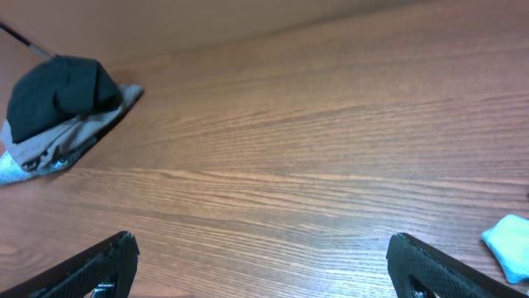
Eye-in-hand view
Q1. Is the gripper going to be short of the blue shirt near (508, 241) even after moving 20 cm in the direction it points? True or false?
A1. false

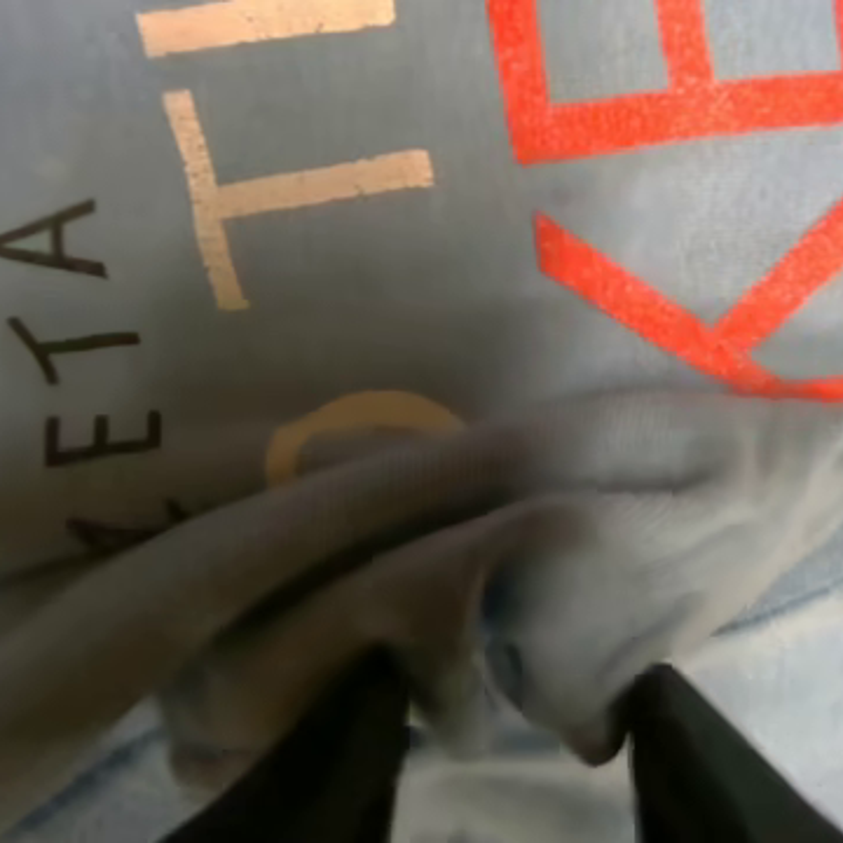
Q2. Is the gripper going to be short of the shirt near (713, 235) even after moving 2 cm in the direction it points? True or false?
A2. true

